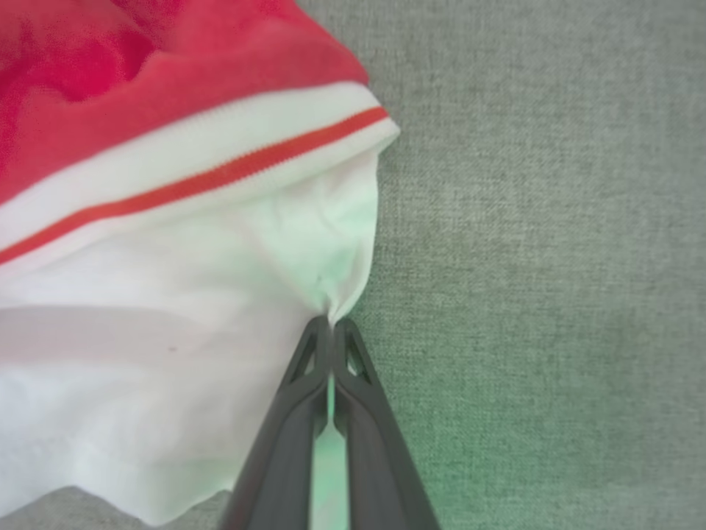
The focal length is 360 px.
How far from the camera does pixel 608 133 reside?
10.5cm

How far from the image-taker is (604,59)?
10.7 centimetres

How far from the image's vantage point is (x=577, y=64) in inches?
4.19

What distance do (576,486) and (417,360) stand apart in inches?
2.22

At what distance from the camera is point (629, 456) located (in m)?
0.103

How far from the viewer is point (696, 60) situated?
0.356ft

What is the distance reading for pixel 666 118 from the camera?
0.107m

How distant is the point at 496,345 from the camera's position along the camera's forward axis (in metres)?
0.101

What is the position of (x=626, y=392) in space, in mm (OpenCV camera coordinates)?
(75, 35, 103)

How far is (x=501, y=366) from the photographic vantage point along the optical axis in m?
0.101

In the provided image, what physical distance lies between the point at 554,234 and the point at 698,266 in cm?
4.3

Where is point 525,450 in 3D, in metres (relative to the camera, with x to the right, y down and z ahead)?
(0.047, 0.051, 0.102)

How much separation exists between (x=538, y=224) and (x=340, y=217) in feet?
0.180

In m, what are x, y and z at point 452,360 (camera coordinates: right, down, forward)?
(0.027, 0.026, 0.101)

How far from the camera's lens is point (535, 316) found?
0.335 ft

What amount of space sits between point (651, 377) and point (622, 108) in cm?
7.6
